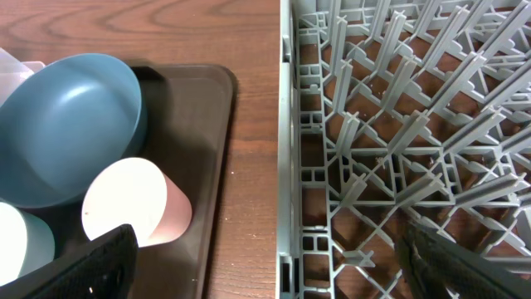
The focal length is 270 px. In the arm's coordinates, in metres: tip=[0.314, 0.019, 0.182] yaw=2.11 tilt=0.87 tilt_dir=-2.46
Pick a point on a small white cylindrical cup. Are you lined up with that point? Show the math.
Small white cylindrical cup: at (133, 196)
Going straight down, the gripper lands at: (284, 258)
Gap right in the picture: about -0.126 m
Gap up in the picture: about 0.047 m
Picture right, in the arm's axes = (cos(yaw), sin(yaw)) = (cos(2.11), sin(2.11)) = (-0.513, 0.858)
Picture up, in the arm's axes = (-sin(yaw), cos(yaw)) = (-0.858, -0.513)
Move = gap right * picture right + gap up * picture up = -0.126 * (-0.513, 0.858) + 0.047 * (-0.858, -0.513) = (0.024, -0.132) m
Target = tip + move = (0.314, 0.019) + (0.024, -0.132) = (0.338, -0.113) m
Length of the move = sqrt(0.024^2 + (-0.132)^2) = 0.134 m
Lined up (within 0.02 m)? 0.134 >= 0.02, so no
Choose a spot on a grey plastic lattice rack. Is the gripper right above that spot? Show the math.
Grey plastic lattice rack: at (362, 36)
Going straight down, the gripper lands at: (284, 258)
Gap right in the picture: about 0.100 m
Gap up in the picture: about 0.270 m
Picture right, in the arm's axes = (cos(yaw), sin(yaw)) = (cos(2.11), sin(2.11)) = (-0.513, 0.858)
Picture up, in the arm's axes = (-sin(yaw), cos(yaw)) = (-0.858, -0.513)
Move = gap right * picture right + gap up * picture up = 0.100 * (-0.513, 0.858) + 0.270 * (-0.858, -0.513) = (-0.283, -0.053) m
Target = tip + move = (0.314, 0.019) + (-0.283, -0.053) = (0.031, -0.034) m
Length of the move = sqrt((-0.283)^2 + (-0.053)^2) = 0.288 m
Lined up (within 0.02 m)? 0.288 >= 0.02, so no
